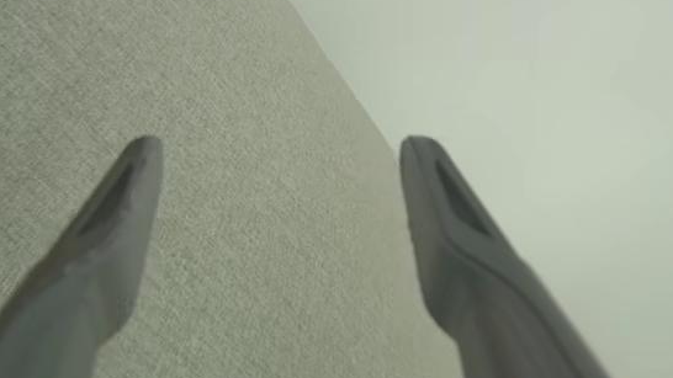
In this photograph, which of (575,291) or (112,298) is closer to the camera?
(112,298)

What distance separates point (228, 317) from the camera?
0.732 feet

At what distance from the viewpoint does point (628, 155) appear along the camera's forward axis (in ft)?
2.227

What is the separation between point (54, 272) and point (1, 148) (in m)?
0.107

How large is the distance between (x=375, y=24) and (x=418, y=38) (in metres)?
0.045

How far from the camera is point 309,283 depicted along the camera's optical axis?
0.277 metres

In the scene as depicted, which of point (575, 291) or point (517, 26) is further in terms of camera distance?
point (575, 291)

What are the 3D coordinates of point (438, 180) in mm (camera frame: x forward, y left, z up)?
(95, -15, 2)

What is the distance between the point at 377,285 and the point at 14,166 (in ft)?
0.702

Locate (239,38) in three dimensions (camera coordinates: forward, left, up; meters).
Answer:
(0.300, 0.050, 0.077)

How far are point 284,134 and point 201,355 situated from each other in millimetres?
127

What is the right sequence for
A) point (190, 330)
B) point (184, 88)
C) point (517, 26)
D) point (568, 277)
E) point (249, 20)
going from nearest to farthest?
point (190, 330)
point (184, 88)
point (249, 20)
point (517, 26)
point (568, 277)

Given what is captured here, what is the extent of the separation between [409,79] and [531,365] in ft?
1.883

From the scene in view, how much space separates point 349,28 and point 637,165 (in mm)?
349

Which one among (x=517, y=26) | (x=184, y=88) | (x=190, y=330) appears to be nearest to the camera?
(x=190, y=330)

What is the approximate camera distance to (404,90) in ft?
2.095

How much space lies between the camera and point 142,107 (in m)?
0.215

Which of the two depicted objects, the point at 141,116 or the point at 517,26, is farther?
the point at 517,26

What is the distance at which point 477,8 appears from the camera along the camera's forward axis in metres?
0.572

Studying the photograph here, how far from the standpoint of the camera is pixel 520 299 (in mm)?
78

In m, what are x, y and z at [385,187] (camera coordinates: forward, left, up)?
(0.409, -0.031, 0.002)

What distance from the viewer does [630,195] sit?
2.347 feet

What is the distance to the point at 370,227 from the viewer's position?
0.357 m
